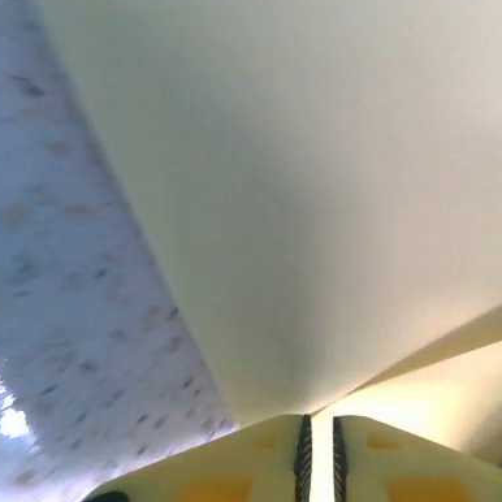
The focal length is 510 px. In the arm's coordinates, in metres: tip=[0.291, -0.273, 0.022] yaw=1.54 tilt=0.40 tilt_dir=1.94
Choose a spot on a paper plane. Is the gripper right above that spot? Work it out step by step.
Paper plane: pixel (354, 138)
Spot straight below the gripper: (301, 405)
Gap right in the picture ≈ 0.010 m
Gap up in the picture ≈ 0.052 m
Picture right, in the arm's axes = (cos(yaw), sin(yaw)) = (cos(1.54), sin(1.54)) = (0.031, 1.000)
Picture up, in the arm's axes = (-sin(yaw), cos(yaw)) = (-1.000, 0.031)
Move = gap right × picture right + gap up × picture up = 0.010 × (0.031, 1.000) + 0.052 × (-1.000, 0.031) = (-0.052, 0.012) m
Goal = tip + move = (0.291, -0.273) + (-0.052, 0.012) = (0.239, -0.261) m
Length of the move = √((-0.052)² + 0.012²) = 0.053 m
Lined up (within 0.02 m)? 0.053 ≥ 0.02, so no
